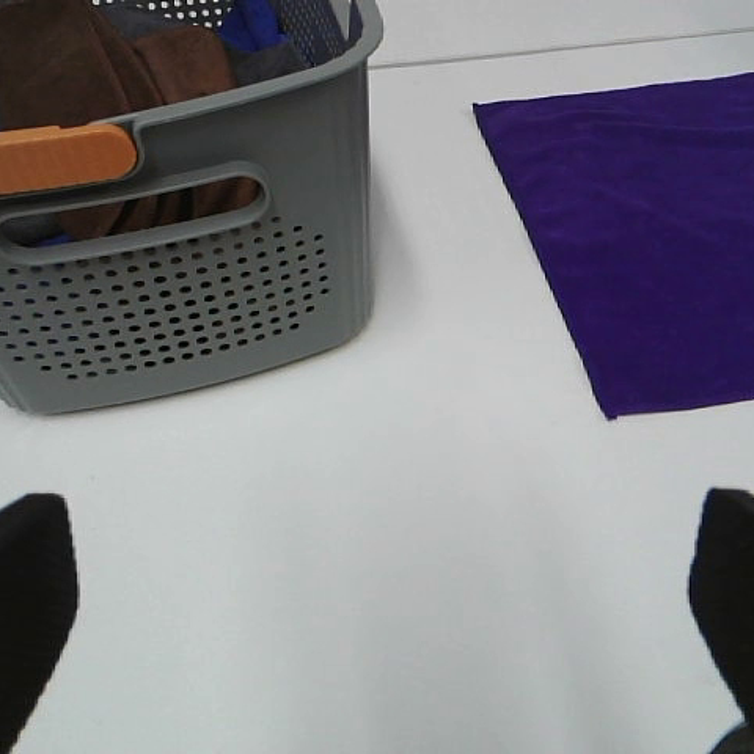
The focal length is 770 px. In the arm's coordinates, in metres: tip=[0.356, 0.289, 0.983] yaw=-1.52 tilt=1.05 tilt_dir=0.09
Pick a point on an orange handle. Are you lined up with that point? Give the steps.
Orange handle: at (13, 162)
Spot straight below the gripper: below the image
Offset right in the image ≈ -0.148 m
Offset up in the image ≈ 0.195 m
Image right, in the arm's axes = (cos(yaw), sin(yaw)) = (cos(-1.52), sin(-1.52)) = (0.051, -0.999)
Image up, in the arm's axes = (-sin(yaw), cos(yaw)) = (0.999, 0.051)
Move = offset right × image right + offset up × image up = -0.148 × (0.051, -0.999) + 0.195 × (0.999, 0.051) = (0.187, 0.158) m
Goal = tip + move = (0.356, 0.289) + (0.187, 0.158) = (0.543, 0.447) m
Length of the move = √(0.187² + 0.158²) = 0.245 m
Lined up (within 0.02 m)? 0.245 ≥ 0.02, so no
